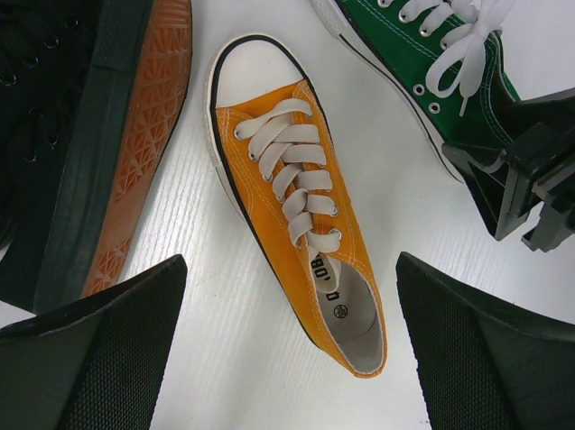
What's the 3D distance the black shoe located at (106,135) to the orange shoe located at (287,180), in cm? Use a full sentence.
In the real scene, the black shoe located at (106,135) and the orange shoe located at (287,180) are separated by 10.5 centimetres, point to point.
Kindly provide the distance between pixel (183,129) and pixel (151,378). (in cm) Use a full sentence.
distance from pixel (183,129) to pixel (151,378) is roughly 19.9 centimetres
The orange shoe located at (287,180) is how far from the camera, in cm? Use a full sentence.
From where the picture was taken, the orange shoe located at (287,180) is about 22.7 centimetres away.
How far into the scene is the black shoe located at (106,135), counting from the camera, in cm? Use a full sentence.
The estimated depth of the black shoe located at (106,135) from the camera is 18.4 centimetres.
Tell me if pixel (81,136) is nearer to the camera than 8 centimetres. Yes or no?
No.
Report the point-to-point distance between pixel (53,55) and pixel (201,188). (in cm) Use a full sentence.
Pixel (53,55) and pixel (201,188) sit about 12.3 centimetres from each other.
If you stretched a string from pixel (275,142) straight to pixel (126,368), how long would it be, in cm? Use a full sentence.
Measured point to point, pixel (275,142) and pixel (126,368) are 16.6 centimetres apart.
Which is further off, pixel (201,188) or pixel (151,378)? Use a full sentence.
Of pixel (201,188) and pixel (151,378), the camera is farther from pixel (201,188).
